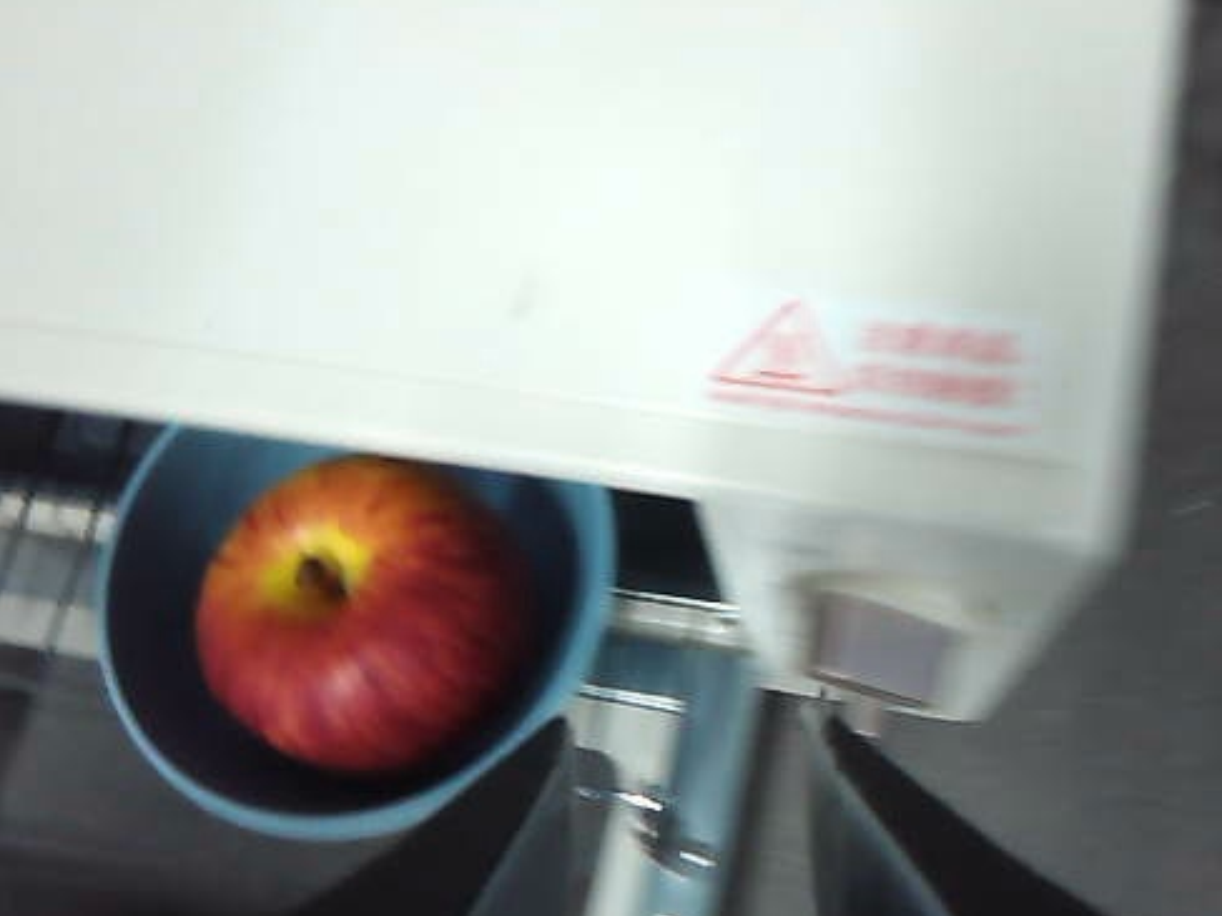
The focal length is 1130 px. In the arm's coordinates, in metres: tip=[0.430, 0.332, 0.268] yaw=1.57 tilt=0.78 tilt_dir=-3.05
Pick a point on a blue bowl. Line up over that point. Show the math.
Blue bowl: pixel (191, 485)
Where the gripper would land: (759, 910)
Error right in the picture ≈ -0.132 m
Error up in the picture ≈ 0.087 m
Picture right, in the arm's axes = (cos(yaw), sin(yaw)) = (cos(1.57), sin(1.57)) = (0.001, 1.000)
Picture up, in the arm's axes = (-sin(yaw), cos(yaw)) = (-1.000, 0.001)
Move = error right * picture right + error up * picture up = -0.132 * (0.001, 1.000) + 0.087 * (-1.000, 0.001) = (-0.087, -0.132) m
New position = tip + move = (0.430, 0.332) + (-0.087, -0.132) = (0.343, 0.200) m
Length of the move = sqrt((-0.087)^2 + (-0.132)^2) = 0.158 m
Already lined up (within 0.02 m)? 0.158 >= 0.02, so no
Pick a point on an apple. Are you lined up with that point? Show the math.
Apple: pixel (365, 593)
Where the gripper would land: (759, 910)
Error right in the picture ≈ -0.081 m
Error up in the picture ≈ 0.054 m
Picture right, in the arm's axes = (cos(yaw), sin(yaw)) = (cos(1.57), sin(1.57)) = (0.001, 1.000)
Picture up, in the arm's axes = (-sin(yaw), cos(yaw)) = (-1.000, 0.001)
Move = error right * picture right + error up * picture up = -0.081 * (0.001, 1.000) + 0.054 * (-1.000, 0.001) = (-0.054, -0.081) m
New position = tip + move = (0.430, 0.332) + (-0.054, -0.081) = (0.376, 0.251) m
Length of the move = sqrt((-0.054)^2 + (-0.081)^2) = 0.097 m
Lined up (within 0.02 m)? 0.097 >= 0.02, so no
